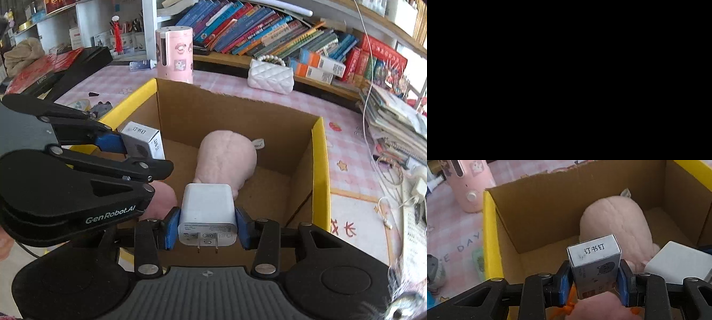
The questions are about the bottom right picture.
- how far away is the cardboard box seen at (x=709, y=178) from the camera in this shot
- 21.8 centimeters.
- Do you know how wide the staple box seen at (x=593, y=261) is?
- Maybe 2.8 centimeters.
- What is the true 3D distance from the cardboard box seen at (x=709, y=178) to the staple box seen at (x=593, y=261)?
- I get 17.5 centimeters.
